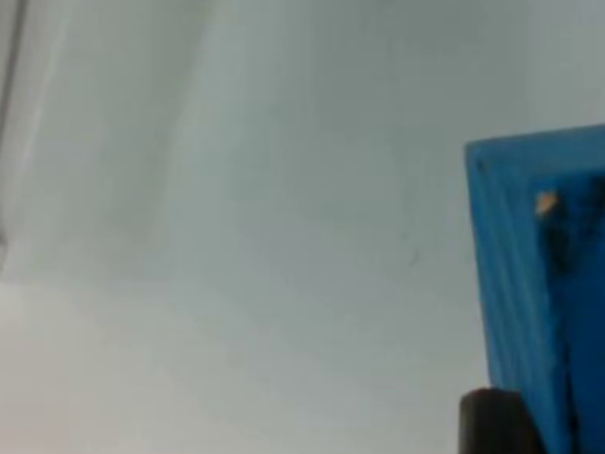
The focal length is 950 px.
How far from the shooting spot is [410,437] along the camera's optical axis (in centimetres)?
28.0

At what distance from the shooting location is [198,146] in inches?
11.17

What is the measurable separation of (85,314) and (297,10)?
0.356 ft

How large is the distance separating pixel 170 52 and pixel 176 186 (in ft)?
0.130

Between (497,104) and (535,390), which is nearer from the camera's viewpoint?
(535,390)

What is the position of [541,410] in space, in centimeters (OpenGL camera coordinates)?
(2.5, -1.9, -10.0)

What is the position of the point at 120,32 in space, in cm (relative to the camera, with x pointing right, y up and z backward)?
(-5.3, 5.7, -28.5)

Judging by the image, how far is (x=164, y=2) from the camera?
11.25 inches

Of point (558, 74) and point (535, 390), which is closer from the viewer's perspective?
point (535, 390)

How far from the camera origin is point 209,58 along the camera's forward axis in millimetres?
285

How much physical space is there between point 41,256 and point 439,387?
4.75 inches

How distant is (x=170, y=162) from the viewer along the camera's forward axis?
0.929ft

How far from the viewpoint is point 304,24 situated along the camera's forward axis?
0.286 metres

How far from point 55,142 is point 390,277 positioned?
4.12 inches

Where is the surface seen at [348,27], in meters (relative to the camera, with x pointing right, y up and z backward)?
(0.014, 0.060, -0.286)

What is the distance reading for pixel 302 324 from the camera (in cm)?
28.1

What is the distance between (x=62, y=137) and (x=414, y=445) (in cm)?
13.6

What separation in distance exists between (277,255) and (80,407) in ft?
0.229

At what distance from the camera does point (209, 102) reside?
28.4cm

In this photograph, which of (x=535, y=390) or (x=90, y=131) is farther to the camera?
(x=90, y=131)

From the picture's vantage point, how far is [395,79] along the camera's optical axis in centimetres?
28.6
